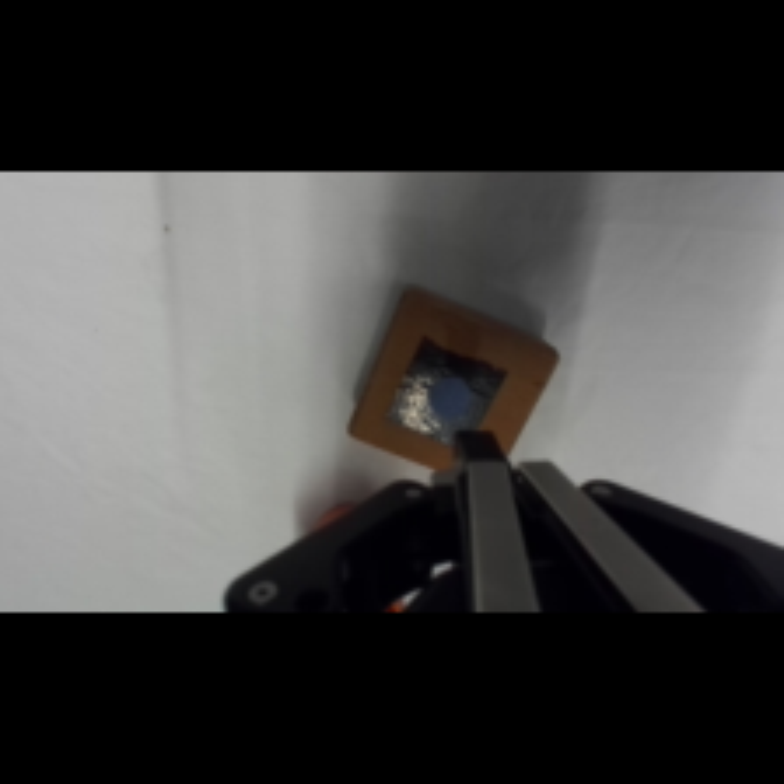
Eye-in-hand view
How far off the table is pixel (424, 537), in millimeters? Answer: 166
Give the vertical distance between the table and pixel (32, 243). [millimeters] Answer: 0
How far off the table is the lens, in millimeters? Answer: 262
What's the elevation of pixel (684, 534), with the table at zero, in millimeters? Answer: 180
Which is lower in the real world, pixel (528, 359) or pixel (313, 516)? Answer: pixel (313, 516)
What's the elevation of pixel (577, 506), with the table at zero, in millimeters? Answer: 176
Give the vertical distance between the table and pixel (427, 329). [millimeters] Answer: 35
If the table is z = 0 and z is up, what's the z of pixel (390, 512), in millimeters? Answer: 171
